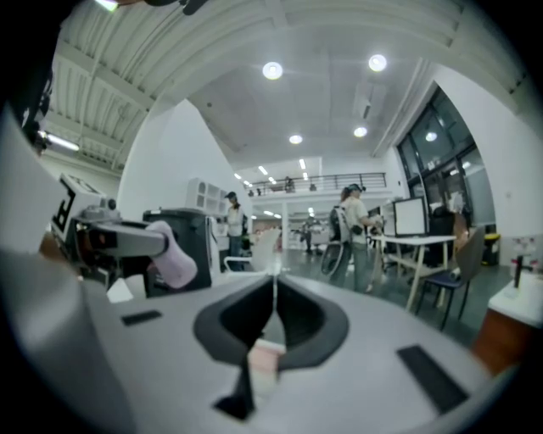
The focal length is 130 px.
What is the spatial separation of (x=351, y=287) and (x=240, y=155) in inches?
318.65

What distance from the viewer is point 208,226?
1.182 metres

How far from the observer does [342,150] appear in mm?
5847

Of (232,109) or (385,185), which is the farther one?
(385,185)

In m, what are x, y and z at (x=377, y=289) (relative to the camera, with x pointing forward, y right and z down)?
(1.373, 1.455, 1.109)

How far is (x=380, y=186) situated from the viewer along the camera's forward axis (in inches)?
199.85

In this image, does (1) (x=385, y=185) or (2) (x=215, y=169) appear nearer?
(2) (x=215, y=169)

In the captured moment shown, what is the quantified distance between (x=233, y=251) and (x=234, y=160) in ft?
22.371

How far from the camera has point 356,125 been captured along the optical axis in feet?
14.769

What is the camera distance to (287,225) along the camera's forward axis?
19.837 feet

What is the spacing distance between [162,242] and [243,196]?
4.685m

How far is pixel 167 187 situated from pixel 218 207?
3.929ft

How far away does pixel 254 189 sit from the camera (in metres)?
7.682

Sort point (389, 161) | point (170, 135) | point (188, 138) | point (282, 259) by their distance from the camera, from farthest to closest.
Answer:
point (389, 161) → point (282, 259) → point (188, 138) → point (170, 135)

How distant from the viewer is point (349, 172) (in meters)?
5.689

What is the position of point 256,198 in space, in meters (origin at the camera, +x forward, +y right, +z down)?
(6.735, -1.036, -0.747)

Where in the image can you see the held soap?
(174, 261)

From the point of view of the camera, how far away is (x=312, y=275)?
7.603 ft
